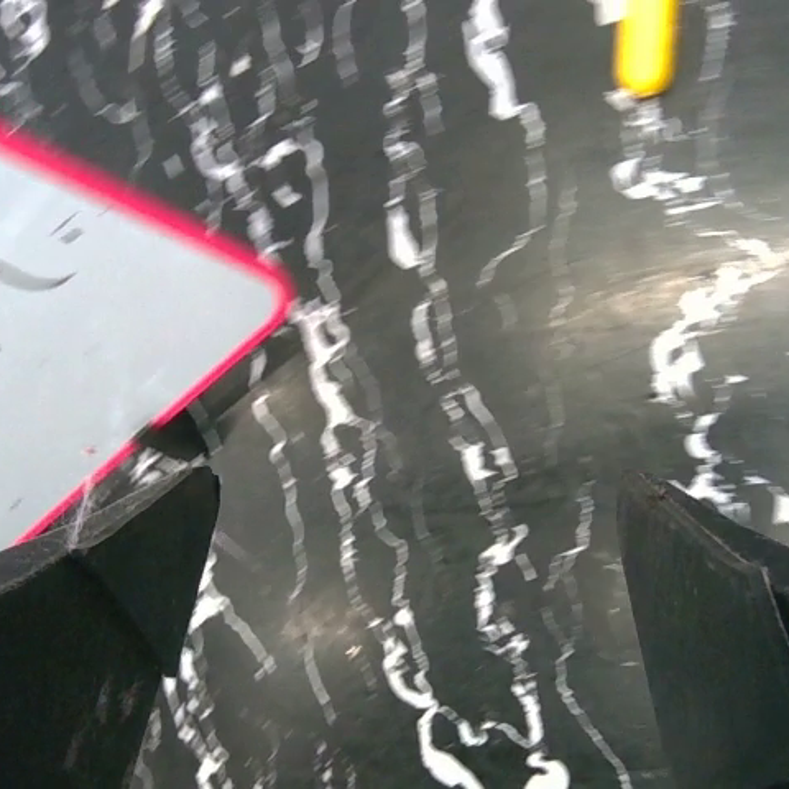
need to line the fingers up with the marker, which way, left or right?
right
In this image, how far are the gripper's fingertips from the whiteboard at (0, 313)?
18.3 cm
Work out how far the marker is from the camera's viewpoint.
25.5 cm
